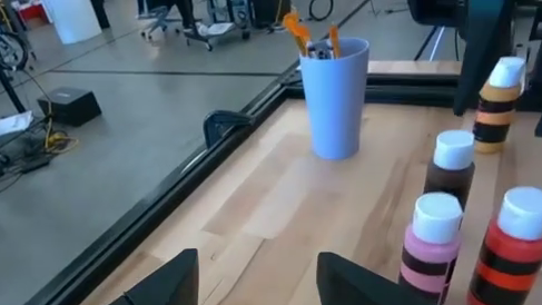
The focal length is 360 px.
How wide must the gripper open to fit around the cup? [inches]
2.6 in
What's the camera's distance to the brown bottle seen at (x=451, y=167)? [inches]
11.0 in
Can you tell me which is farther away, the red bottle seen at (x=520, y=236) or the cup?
the cup
